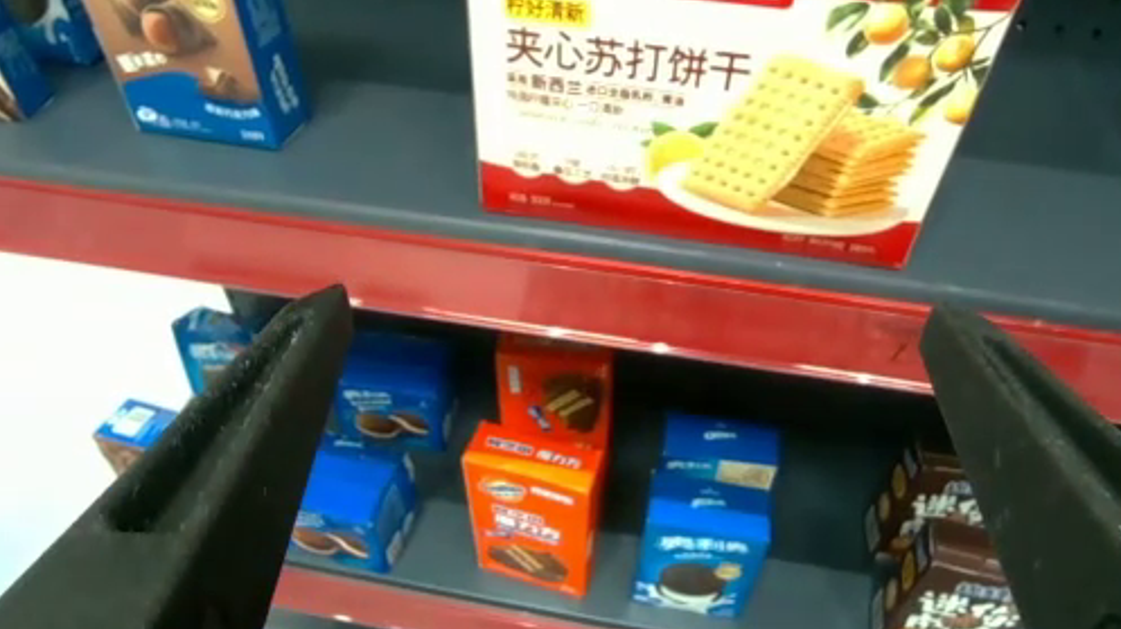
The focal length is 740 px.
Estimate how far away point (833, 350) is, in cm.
33.4
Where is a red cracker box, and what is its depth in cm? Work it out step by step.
Location: (725, 89)
Opposite edges: (477, 107), (973, 107)
Size in the image = 973 - 477 = 496 px
True size ~ 19.7 cm
Distance from the camera = focal length * true size / size in the image = 740 * 19.7 / 496 = 29.4 cm
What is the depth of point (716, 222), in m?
0.33
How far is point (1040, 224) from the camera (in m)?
0.36
